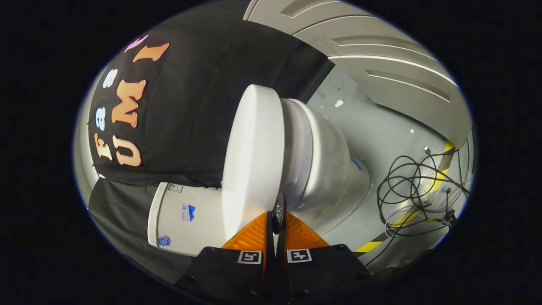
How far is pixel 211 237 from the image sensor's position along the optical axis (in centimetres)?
39.0

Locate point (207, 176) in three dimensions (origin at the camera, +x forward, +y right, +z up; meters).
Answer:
(1.276, -0.689, -0.215)

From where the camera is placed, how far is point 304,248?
75mm

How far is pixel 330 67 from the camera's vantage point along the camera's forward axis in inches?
28.75

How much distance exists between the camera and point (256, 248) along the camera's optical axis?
7.5cm

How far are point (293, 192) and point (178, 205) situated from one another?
0.531 metres

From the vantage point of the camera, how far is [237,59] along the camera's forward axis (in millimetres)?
594

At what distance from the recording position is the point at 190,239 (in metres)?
0.338

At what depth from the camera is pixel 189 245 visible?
31.8 centimetres

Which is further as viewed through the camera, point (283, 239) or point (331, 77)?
point (331, 77)

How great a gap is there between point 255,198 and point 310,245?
0.071 meters

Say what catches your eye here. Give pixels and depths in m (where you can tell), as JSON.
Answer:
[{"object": "grey floor", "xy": [381, 131], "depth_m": 0.377}, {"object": "white ceramic toilet bowl", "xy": [326, 165]}, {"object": "white tank", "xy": [186, 218], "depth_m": 0.402}]

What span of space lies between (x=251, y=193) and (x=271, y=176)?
27 millimetres

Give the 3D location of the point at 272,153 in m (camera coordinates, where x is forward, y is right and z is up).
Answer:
(0.125, -0.003, 0.005)

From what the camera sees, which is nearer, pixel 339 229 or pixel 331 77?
pixel 339 229

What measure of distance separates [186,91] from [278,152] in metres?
0.898

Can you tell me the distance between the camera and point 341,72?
1.999 ft

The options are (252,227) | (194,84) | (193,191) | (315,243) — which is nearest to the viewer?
(315,243)
